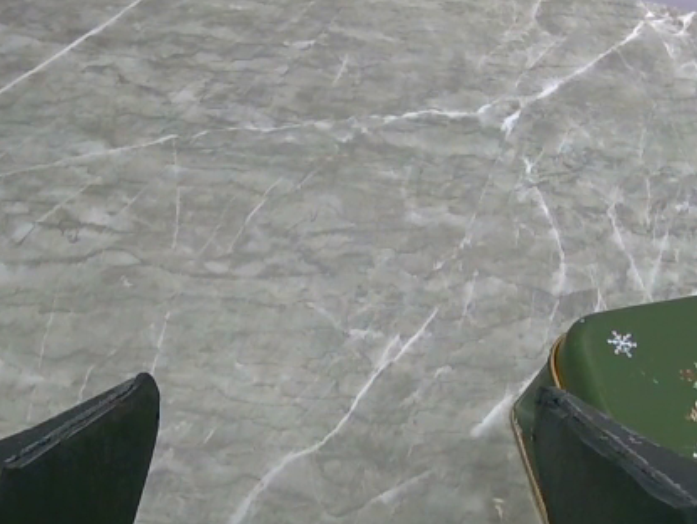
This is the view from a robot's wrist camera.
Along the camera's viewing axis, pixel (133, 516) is 13.4 cm out.
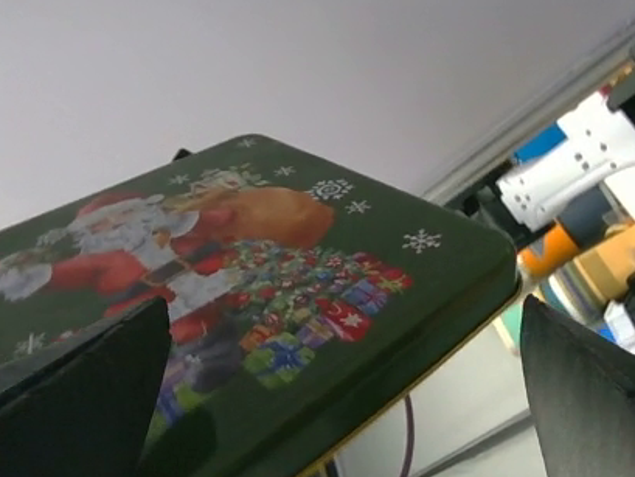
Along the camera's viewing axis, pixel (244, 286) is 18.9 cm out.
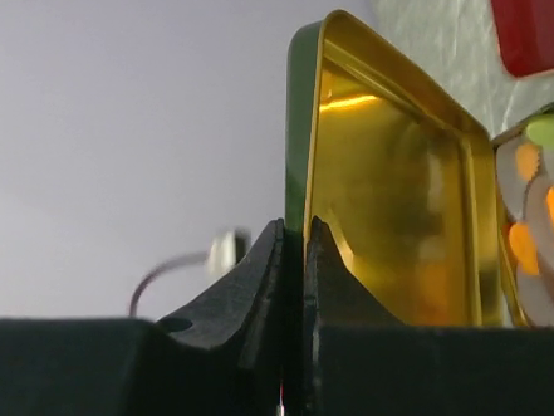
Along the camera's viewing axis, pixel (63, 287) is 90.0 cm out.
